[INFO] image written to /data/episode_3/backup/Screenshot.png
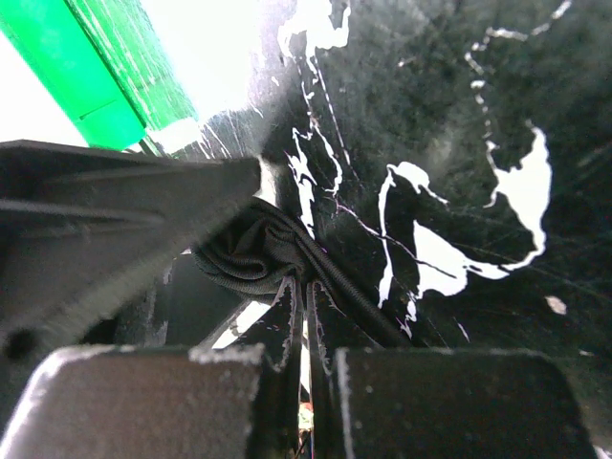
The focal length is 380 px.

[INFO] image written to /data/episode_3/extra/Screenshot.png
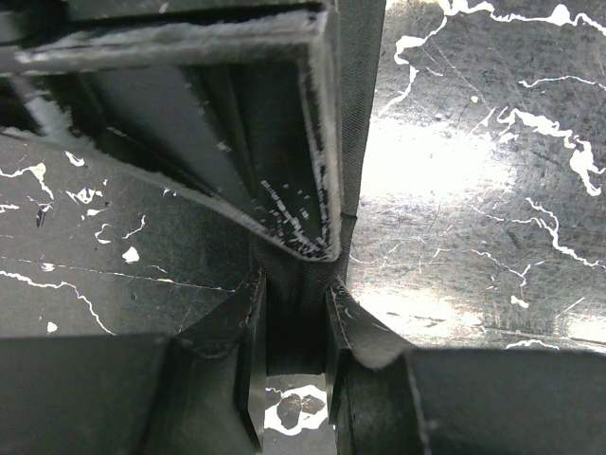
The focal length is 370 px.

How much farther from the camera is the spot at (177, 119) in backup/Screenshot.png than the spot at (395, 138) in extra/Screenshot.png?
7.2 centimetres.
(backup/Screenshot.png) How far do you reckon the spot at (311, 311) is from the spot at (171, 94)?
Approximately 14.6 centimetres.
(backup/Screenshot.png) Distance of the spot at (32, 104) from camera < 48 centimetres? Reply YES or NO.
NO.
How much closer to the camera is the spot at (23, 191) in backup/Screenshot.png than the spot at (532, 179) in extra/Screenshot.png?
3.4 centimetres.
